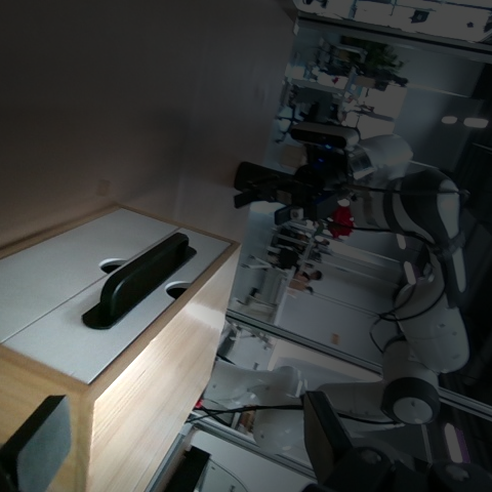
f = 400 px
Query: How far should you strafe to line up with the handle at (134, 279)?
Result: 6.5 centimeters to the left
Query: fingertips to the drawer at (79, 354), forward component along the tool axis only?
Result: 14.0 centimeters
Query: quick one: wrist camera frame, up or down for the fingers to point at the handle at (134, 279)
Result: up
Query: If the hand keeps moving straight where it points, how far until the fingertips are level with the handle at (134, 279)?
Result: 21.1 centimeters
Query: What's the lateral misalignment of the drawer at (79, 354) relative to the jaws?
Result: 9.4 centimeters to the left
